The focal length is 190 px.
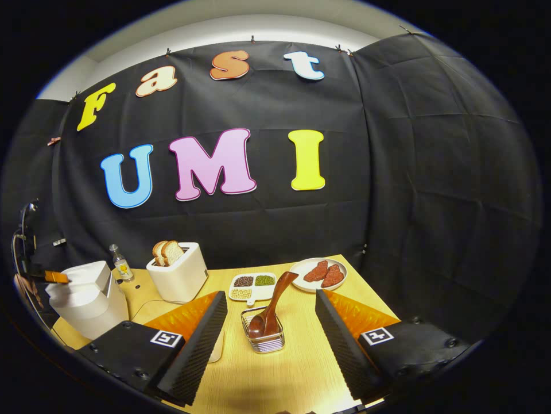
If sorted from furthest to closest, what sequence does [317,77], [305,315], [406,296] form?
[317,77]
[406,296]
[305,315]

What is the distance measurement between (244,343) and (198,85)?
42.70 inches

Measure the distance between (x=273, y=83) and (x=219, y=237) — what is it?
33.93 inches

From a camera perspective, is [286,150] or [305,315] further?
[286,150]

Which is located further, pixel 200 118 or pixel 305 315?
pixel 200 118

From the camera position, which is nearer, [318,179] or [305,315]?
[305,315]

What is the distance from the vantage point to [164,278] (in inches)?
16.84

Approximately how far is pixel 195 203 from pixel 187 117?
44.0cm

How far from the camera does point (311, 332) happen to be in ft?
1.082

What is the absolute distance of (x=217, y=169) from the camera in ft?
2.357

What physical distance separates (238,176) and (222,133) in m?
0.225

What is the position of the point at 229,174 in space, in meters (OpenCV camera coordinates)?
(-0.188, -0.153, 0.732)

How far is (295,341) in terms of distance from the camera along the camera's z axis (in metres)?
0.305

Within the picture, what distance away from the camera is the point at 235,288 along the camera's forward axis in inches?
21.10

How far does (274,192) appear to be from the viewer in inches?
30.66

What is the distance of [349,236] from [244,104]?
885 mm

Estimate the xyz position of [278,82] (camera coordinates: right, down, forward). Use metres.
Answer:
(0.020, -0.682, 0.690)

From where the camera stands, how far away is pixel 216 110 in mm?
666

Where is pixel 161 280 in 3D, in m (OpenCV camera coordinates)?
(-0.340, 0.246, 0.428)

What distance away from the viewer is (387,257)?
77.0cm

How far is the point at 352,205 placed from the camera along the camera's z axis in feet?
2.821

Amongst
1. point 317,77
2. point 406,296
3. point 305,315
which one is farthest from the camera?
point 317,77

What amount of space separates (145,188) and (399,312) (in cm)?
142.3
